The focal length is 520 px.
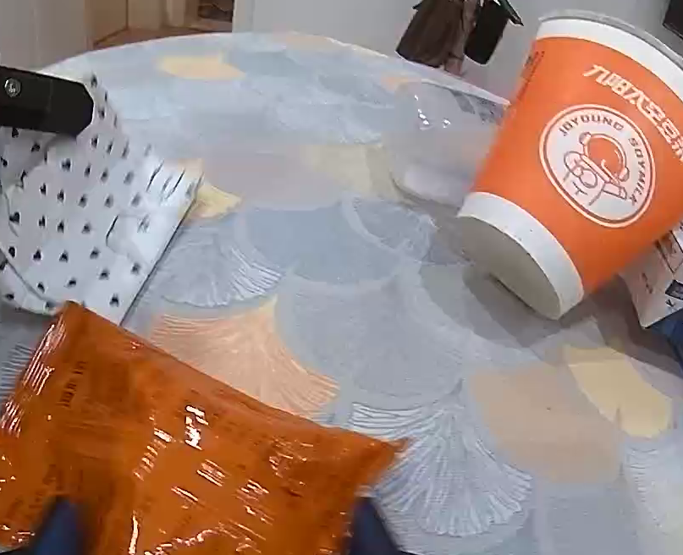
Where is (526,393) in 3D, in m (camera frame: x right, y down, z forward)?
(0.064, 0.036, 0.167)

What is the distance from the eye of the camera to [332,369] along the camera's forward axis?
15.5cm

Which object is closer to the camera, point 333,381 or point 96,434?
point 96,434

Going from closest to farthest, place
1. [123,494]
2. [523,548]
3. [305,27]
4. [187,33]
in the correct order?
[123,494] < [523,548] < [305,27] < [187,33]

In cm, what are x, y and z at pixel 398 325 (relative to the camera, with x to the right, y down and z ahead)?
(1.9, 1.6, 17.5)

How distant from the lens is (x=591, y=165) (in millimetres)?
161

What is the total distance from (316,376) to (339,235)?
0.070 metres

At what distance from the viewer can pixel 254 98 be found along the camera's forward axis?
0.942 feet

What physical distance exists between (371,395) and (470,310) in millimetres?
59

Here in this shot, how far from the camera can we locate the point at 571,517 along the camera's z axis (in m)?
0.136

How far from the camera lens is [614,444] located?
0.526 ft

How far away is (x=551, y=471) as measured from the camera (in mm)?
146

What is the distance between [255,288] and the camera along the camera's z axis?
0.173 meters

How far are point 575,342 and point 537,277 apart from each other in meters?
0.044

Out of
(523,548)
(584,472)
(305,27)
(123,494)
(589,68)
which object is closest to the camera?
(123,494)

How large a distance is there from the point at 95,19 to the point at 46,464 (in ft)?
10.191

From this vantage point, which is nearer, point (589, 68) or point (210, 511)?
point (210, 511)

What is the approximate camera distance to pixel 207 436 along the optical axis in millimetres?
109

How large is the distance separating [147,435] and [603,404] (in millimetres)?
157

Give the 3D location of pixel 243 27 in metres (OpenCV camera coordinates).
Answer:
(-0.286, -0.885, 1.657)

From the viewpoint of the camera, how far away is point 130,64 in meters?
0.306

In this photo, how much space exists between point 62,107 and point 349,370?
116mm

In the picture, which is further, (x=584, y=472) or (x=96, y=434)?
(x=584, y=472)
